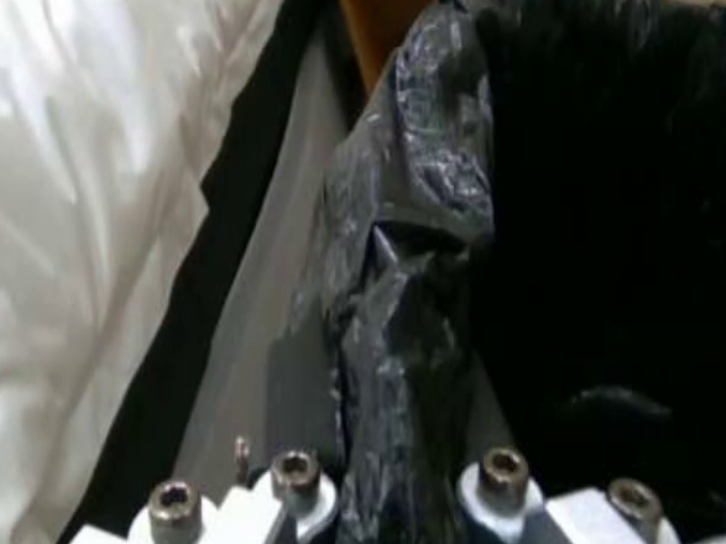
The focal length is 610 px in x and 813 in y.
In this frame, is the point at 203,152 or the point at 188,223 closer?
the point at 188,223

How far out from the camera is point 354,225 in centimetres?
12.1

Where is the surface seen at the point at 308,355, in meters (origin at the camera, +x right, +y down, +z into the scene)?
(-0.011, 0.012, 0.117)

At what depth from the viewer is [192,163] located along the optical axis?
23.03 inches

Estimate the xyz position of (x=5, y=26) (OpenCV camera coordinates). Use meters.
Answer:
(-0.259, -0.134, 0.418)

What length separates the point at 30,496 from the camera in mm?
317

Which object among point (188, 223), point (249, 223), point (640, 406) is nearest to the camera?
point (640, 406)

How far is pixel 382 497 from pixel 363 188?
0.05 metres

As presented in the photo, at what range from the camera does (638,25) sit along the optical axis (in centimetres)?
16.9

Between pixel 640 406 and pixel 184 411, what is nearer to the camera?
pixel 640 406

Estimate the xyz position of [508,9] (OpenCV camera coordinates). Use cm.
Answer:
(3.4, -4.7, 15.1)

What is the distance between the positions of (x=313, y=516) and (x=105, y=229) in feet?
1.32

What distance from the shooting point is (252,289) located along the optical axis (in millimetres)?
746

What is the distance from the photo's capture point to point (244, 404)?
656 mm

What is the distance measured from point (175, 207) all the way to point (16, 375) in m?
0.22

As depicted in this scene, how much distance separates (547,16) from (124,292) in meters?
0.39

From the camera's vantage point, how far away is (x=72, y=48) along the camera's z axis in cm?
45.9

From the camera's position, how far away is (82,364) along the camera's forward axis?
0.41m

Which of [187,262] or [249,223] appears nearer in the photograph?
[187,262]

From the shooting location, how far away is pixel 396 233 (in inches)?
4.47

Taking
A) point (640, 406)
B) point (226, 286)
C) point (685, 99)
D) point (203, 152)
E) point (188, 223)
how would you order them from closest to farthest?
point (685, 99) < point (640, 406) < point (188, 223) < point (203, 152) < point (226, 286)

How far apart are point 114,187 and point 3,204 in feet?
0.32

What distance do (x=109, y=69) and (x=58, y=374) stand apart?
202mm
